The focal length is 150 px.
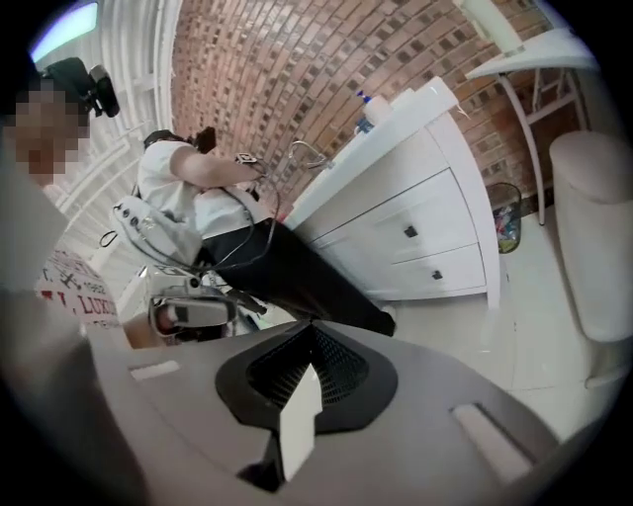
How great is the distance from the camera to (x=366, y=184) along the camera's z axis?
336mm

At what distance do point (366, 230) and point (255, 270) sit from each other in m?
0.371

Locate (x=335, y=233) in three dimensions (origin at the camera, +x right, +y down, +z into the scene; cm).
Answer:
(6.7, -5.2, 52.2)

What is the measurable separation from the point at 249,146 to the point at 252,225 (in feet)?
2.931

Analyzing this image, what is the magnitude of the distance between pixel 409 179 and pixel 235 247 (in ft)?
1.629

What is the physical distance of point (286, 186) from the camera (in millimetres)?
1103

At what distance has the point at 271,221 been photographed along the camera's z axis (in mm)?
504

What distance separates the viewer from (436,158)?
217 millimetres

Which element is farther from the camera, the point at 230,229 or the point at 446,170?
the point at 230,229

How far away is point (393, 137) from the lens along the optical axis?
0.683 ft

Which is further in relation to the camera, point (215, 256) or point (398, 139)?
point (215, 256)

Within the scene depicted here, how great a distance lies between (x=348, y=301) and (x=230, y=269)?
0.463 meters

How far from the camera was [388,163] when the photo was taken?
0.899ft

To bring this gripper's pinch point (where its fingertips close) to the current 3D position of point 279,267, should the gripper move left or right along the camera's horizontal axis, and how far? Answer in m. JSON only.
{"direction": "left", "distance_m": 0.116}

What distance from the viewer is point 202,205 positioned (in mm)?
389

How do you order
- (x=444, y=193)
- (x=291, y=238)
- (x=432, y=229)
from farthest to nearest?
(x=291, y=238)
(x=432, y=229)
(x=444, y=193)

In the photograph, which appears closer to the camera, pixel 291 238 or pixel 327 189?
pixel 327 189

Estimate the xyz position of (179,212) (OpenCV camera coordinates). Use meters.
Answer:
(-0.433, -0.111, 0.365)

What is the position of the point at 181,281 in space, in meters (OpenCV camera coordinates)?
(-0.212, 0.052, 0.183)

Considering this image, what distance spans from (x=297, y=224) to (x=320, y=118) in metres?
0.616

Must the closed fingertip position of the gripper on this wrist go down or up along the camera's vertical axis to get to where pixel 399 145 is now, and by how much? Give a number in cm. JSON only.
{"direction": "up", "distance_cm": 25.4}

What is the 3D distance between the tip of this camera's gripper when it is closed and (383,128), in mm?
301

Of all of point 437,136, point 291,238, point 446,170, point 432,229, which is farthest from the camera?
point 291,238

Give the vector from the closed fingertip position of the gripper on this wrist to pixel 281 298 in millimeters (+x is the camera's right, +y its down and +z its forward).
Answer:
(-120, 128, 400)

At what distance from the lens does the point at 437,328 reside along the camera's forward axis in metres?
0.528

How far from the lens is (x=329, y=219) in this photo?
0.482m

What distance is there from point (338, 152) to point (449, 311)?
3.257 feet
